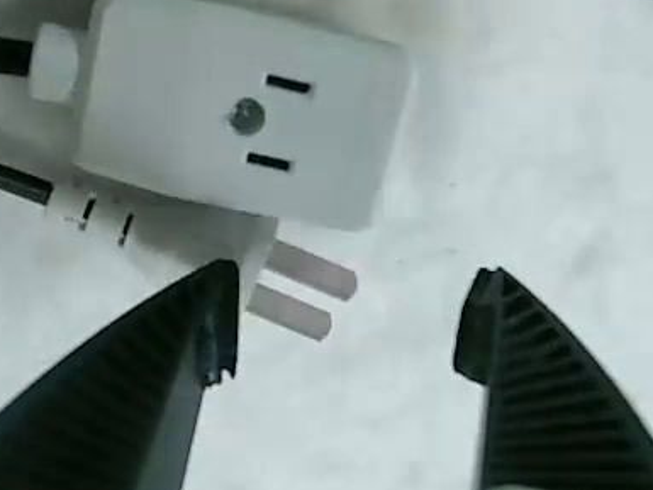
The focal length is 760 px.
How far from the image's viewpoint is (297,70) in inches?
4.35

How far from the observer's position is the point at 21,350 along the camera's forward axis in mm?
139

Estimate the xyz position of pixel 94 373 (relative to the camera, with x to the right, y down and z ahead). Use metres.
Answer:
(-0.031, 0.017, 0.101)

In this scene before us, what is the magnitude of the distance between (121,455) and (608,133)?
0.109 metres

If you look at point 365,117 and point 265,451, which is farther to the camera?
point 265,451

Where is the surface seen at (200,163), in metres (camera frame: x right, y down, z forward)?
(-0.019, -0.012, 0.114)

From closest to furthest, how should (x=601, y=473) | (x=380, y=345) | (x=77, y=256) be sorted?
(x=601, y=473), (x=77, y=256), (x=380, y=345)

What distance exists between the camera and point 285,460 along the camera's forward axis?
6.35 inches

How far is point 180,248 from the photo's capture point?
126mm

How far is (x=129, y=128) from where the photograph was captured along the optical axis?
11.0 centimetres

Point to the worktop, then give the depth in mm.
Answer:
(613,173), 154 mm

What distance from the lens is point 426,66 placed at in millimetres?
137

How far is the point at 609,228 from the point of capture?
0.519 feet

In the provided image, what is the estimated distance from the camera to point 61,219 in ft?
0.432

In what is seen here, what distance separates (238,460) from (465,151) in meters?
0.077

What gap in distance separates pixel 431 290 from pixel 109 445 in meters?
0.080

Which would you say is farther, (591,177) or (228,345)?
(591,177)
